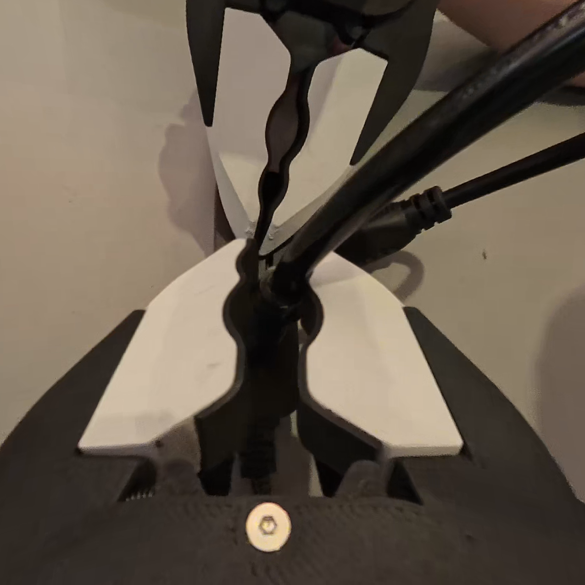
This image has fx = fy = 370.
- Can you tell how far the point at (355,450) is from the camera?
(A) 14.9 centimetres (B) 6.9 centimetres
- B
- Let me know the depth of the point at (391,144).
(A) 3.7 centimetres (B) 6.8 centimetres (C) 2.0 centimetres
- B
- Tell me how far into the scene the point at (556,366) sits, measured from the camera.
(A) 35.8 centimetres (B) 8.8 centimetres (C) 14.1 centimetres (D) 22.4 centimetres
- D
- Depth to the point at (23,267), please.
(A) 29.6 centimetres (B) 16.9 centimetres (C) 51.6 centimetres (D) 9.7 centimetres
- B
- What depth does the camera see the point at (254,269) at?
(A) 25.3 centimetres (B) 12.5 centimetres (C) 6.2 centimetres (D) 51.2 centimetres
- B
- How far does the point at (388,432) lie from the point of view of this shot?
(A) 3.0 centimetres (B) 2.0 centimetres (C) 6.8 centimetres (D) 4.5 centimetres
- C
- Where along the depth axis is the point at (389,436), counting from the camera?
(A) 6.7 centimetres (B) 4.1 centimetres
- A
